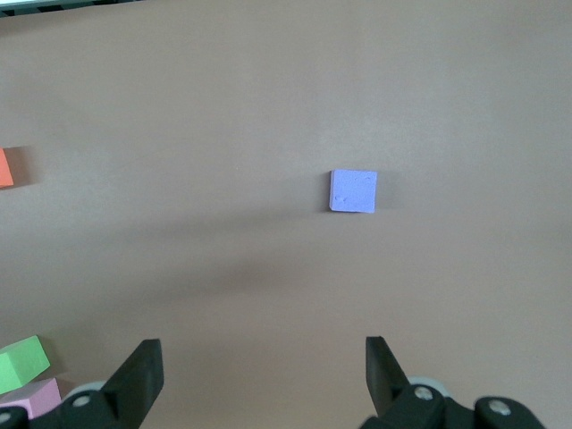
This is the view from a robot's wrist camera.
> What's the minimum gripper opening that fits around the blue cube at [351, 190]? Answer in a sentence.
That'd be about 6.2 cm.
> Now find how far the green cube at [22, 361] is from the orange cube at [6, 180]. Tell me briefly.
Estimated: 29.5 cm.
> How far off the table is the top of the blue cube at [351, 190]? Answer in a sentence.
It reaches 6.2 cm.
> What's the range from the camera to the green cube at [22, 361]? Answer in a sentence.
It's roughly 55.5 cm from the lens.
